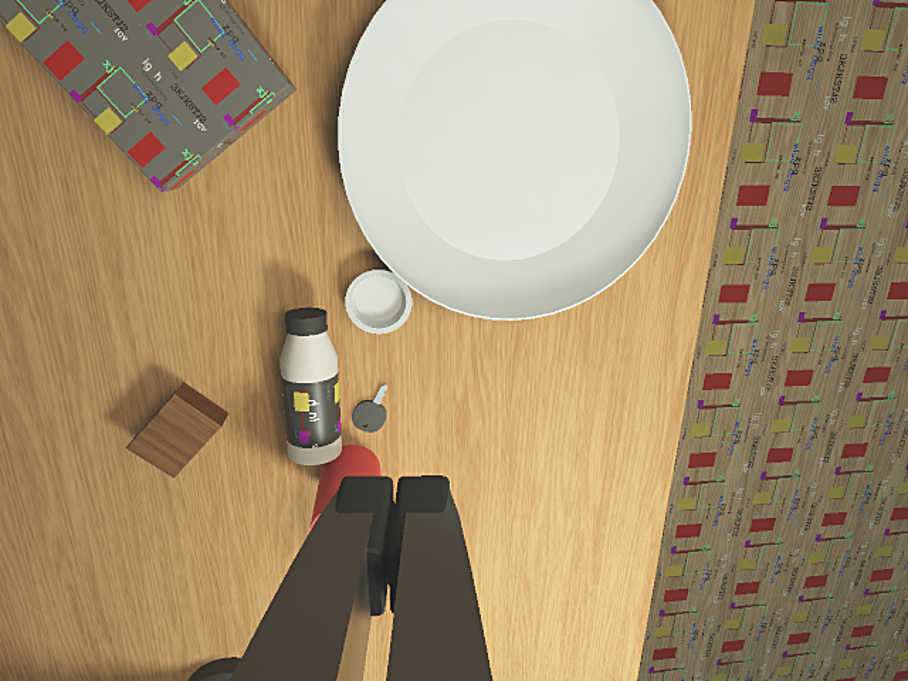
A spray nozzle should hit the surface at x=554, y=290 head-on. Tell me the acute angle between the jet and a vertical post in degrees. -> 38°
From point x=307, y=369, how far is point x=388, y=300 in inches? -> 3.2 in
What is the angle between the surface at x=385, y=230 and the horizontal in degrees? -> 38°
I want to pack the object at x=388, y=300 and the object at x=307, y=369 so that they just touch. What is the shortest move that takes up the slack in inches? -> 0.6 in
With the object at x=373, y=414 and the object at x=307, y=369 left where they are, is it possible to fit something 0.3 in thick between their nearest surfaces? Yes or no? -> yes
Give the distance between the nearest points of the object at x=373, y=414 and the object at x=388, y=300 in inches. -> 1.9 in
